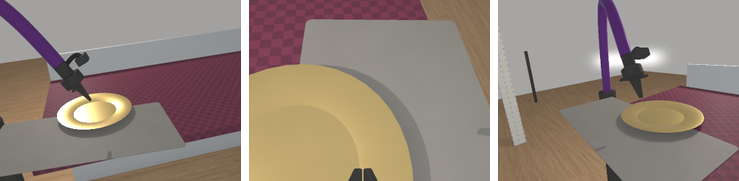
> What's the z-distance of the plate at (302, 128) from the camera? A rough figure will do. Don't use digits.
eight inches
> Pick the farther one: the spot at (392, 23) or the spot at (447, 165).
the spot at (392, 23)
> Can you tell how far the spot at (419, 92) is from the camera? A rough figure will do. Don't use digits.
nine inches
